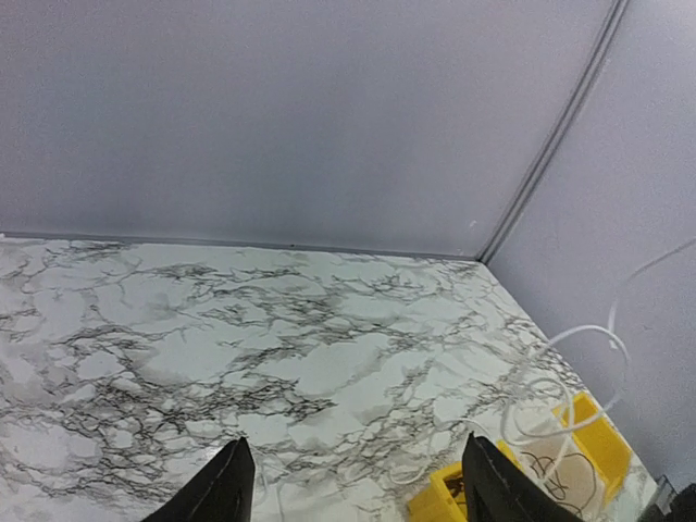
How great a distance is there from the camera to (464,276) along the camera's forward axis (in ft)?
2.72

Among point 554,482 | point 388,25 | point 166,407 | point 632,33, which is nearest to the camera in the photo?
point 166,407

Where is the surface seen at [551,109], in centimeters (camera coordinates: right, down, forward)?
(46.4, -37.4, 72.5)

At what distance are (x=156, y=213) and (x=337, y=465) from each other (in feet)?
1.55

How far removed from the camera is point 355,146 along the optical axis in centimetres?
61.9

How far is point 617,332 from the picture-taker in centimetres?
64.7

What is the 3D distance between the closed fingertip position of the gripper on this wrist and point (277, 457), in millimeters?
310

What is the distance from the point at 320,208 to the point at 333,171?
3.04 inches

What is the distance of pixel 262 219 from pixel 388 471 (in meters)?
0.46

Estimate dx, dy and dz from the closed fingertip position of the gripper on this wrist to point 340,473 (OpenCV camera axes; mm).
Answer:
(-16, 172, 268)

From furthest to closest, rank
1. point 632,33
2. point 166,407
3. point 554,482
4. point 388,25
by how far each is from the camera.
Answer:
point 632,33, point 388,25, point 554,482, point 166,407

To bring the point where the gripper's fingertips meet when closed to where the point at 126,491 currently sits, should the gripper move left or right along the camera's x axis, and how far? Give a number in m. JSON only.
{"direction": "left", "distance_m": 0.216}

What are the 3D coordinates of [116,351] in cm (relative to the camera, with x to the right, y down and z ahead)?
(-28.4, 10.0, 36.9)

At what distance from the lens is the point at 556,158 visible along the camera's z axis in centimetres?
79.0

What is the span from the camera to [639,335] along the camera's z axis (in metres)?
0.60

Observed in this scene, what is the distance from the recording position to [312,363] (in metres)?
0.48

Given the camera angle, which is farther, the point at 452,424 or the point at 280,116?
the point at 280,116

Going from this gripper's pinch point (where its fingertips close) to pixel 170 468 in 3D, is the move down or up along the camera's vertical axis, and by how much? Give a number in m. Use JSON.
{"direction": "down", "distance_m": 0.144}

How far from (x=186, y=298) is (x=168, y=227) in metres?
0.16

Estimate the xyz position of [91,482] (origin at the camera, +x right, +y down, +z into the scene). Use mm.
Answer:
(-249, 202, 245)

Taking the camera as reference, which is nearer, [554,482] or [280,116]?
[554,482]

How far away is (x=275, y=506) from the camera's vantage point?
1.004 feet

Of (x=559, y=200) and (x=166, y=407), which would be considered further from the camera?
(x=559, y=200)

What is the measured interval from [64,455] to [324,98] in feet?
1.92

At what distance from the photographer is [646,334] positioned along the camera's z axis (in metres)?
0.59

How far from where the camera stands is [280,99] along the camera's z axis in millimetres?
513

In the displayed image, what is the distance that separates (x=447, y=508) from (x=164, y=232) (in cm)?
57.7
